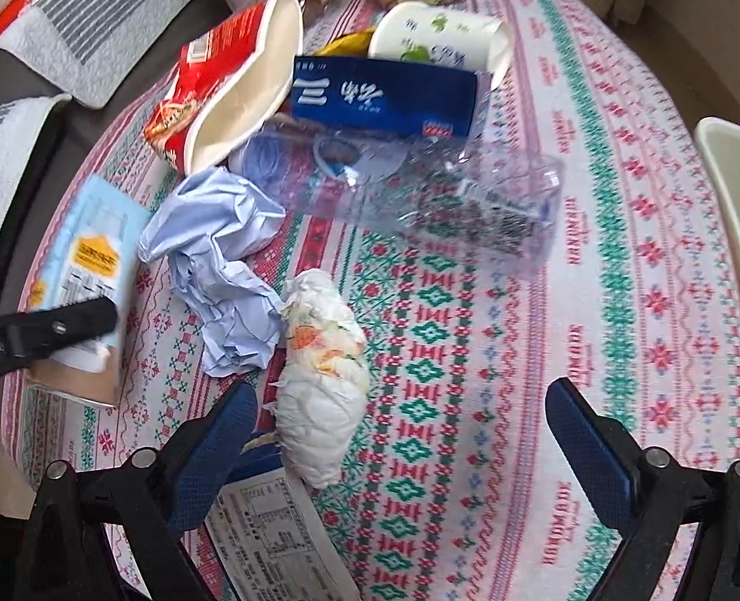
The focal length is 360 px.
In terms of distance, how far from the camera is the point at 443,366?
15.3cm

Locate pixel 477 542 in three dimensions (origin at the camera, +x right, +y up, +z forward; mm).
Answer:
(42, -104, 121)

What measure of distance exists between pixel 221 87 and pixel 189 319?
13.1cm

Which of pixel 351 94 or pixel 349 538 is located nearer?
pixel 349 538

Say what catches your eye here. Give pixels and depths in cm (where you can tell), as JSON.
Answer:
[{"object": "white wadded tissue", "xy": [321, 370], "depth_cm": 13.5}, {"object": "partly hidden printed packet", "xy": [281, 556]}]

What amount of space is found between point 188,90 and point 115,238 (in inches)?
4.40

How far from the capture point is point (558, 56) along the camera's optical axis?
7.99 inches

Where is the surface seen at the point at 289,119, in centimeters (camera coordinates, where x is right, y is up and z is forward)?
(-4.7, 10.0, 17.8)

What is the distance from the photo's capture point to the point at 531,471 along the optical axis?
0.417ft

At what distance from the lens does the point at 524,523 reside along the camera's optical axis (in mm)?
119

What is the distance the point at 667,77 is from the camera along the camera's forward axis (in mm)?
475

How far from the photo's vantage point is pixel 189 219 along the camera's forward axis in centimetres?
13.6

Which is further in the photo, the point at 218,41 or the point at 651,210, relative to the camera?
the point at 218,41

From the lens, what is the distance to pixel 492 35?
158 millimetres

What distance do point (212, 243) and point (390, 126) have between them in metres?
0.10

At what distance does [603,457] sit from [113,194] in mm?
252

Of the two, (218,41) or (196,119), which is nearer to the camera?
(196,119)

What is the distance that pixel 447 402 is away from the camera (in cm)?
14.7
